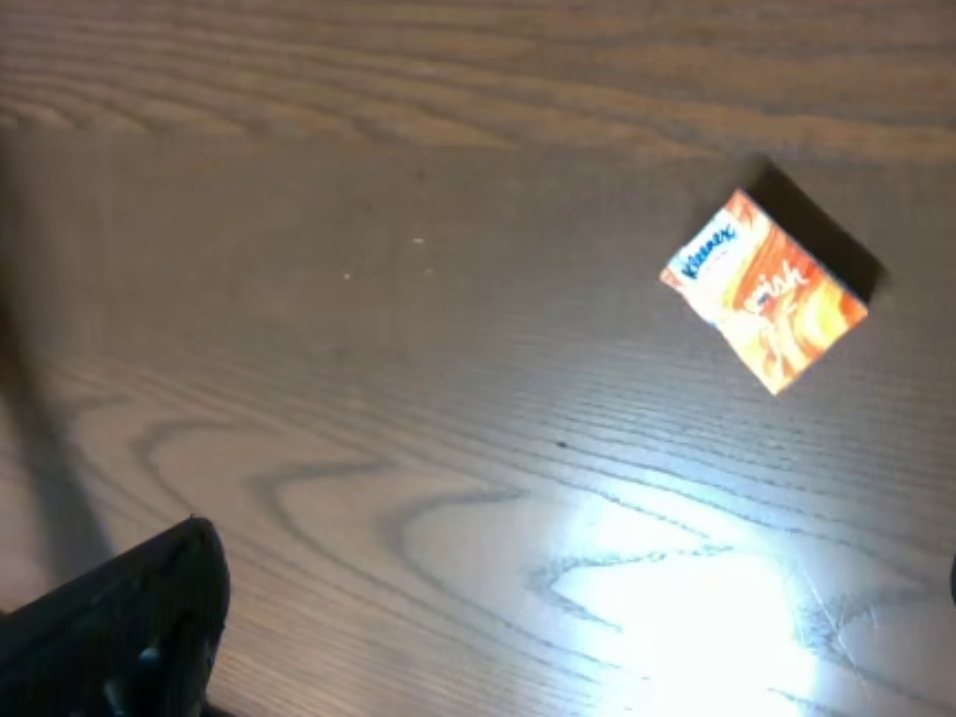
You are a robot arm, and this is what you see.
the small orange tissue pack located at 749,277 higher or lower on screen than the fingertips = higher
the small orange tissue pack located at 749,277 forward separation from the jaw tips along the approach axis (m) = 0.204
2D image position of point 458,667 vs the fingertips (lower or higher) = lower
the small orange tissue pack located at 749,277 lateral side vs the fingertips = right
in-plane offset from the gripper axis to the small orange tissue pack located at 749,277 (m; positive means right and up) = (0.069, -0.037)
